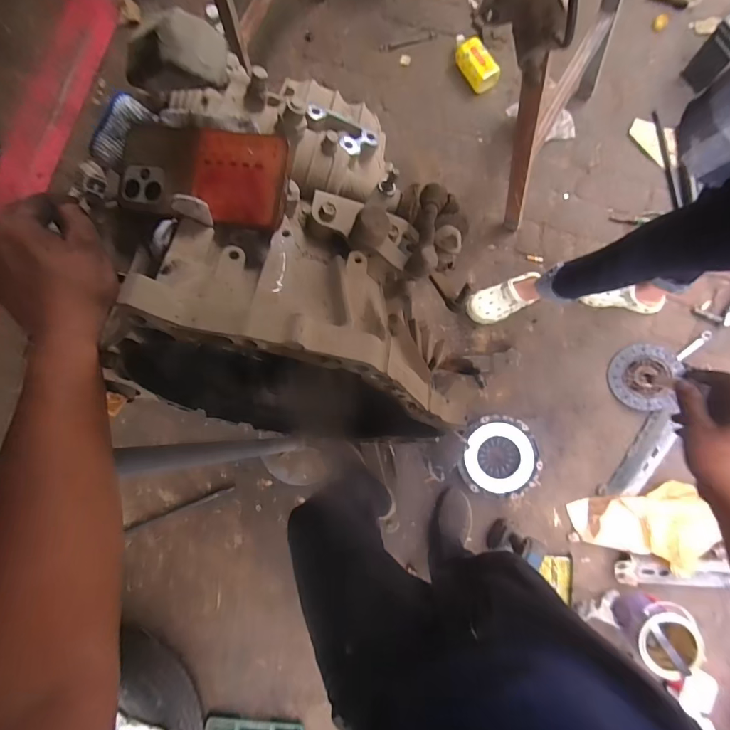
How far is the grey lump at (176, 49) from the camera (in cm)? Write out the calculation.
Opposite edges: (127, 50), (228, 50)
True span across the line of sight ≈ 7.2 cm
Span in pixels = 228 − 127 = 101 px
Focal length ≈ 410 px
Depth = focal length × true span ÷ span in pixels = 410 × 7.2 ÷ 101 = 29.2 cm
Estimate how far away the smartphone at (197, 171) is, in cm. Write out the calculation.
Opposite edges: (122, 160), (287, 183)
True span across the line of sight ≈ 14.2 cm
Span in pixels = √((287 − 122)² + (183 − 160)²) = 167 px
Depth = focal length × true span ÷ span in pixels = 410 × 14.2 ÷ 167 = 34.9 cm
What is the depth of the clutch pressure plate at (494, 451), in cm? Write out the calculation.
Opposite edges: (457, 464), (542, 464)
True span across the line of sight ≈ 26.6 cm
Span in pixels = 542 − 457 = 85 px
Depth = focal length × true span ÷ span in pixels = 410 × 26.6 ÷ 85 = 128.3 cm
